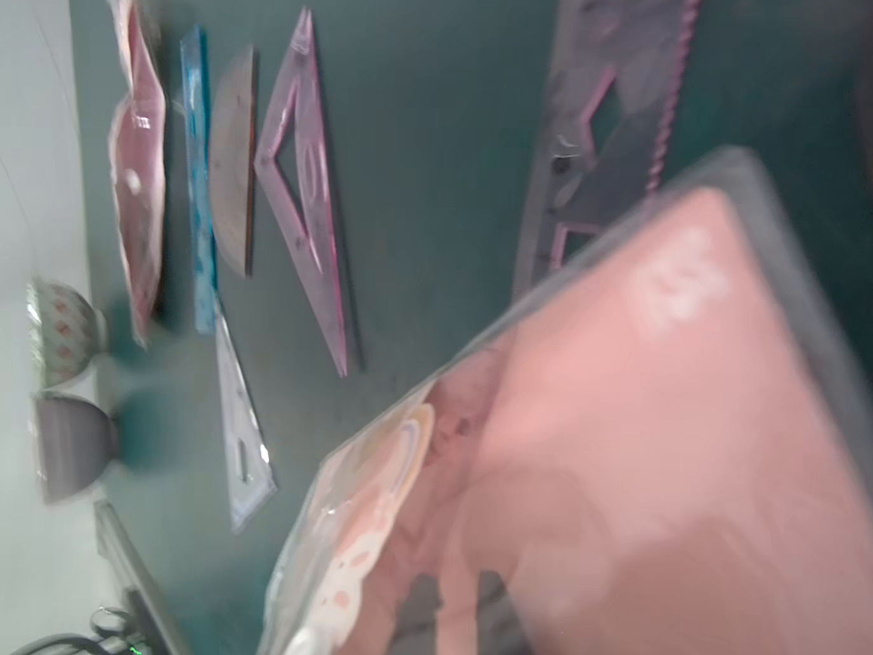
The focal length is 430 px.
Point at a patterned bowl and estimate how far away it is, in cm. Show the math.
Location: (66, 325)
Endpoints: (63, 284), (72, 379)
Size in the image = √((72 − 63)² + (379 − 284)²) = 95 px
Physical size ≈ 10.7 cm
Distance from the camera = focal length × physical size / size in the image = 430 × 10.7 / 95 = 48.4 cm
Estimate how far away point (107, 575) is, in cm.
64.0
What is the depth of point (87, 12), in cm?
46.2
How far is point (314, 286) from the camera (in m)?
0.20
